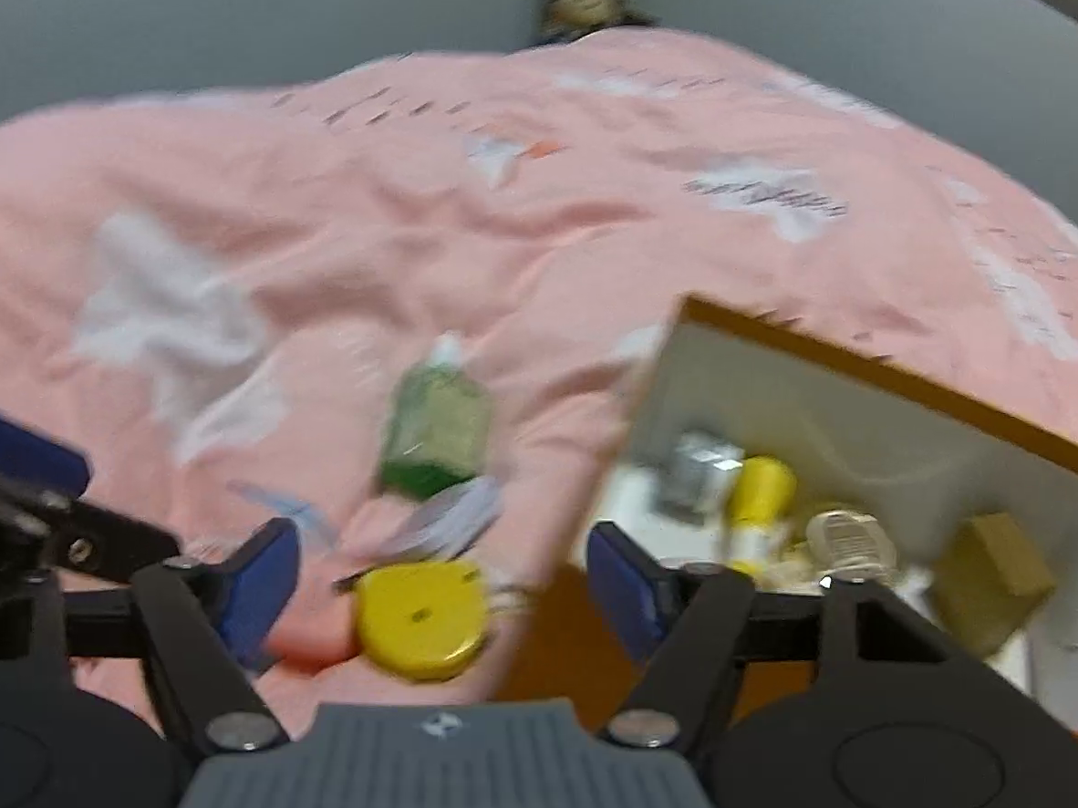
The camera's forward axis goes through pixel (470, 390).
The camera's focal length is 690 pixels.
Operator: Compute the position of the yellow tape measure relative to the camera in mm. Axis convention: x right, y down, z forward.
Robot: -12, 98, 265
